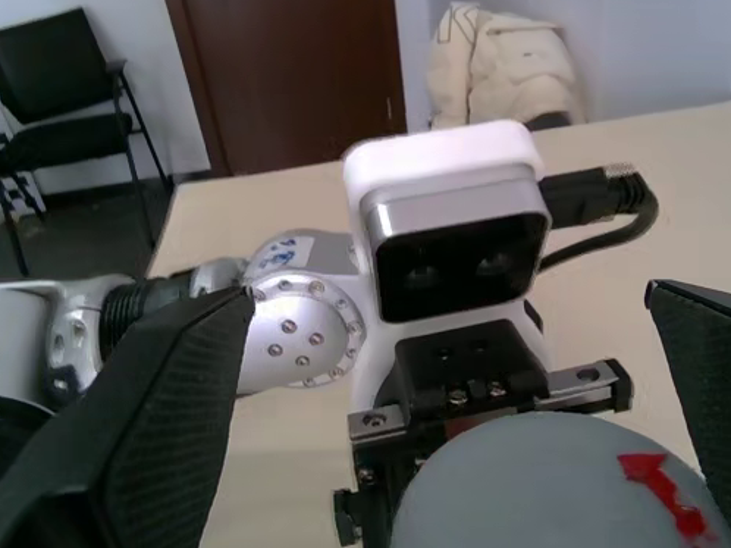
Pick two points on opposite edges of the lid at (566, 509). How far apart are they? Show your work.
True span: about 4.7 cm
Edge pixels: (398, 509), (718, 509)
Apparent span = 718 - 398 = 320 px
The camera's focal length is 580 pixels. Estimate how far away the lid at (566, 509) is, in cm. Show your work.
Depth = focal length * true span / apparent span = 580 * 4.7 / 320 = 8.5 cm
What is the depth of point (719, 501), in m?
0.08
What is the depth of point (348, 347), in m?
0.23
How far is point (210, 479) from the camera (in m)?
0.08
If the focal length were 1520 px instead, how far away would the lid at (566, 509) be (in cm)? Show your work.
Depth = focal length * true span / apparent span = 1520 * 4.7 / 320 = 22.3 cm
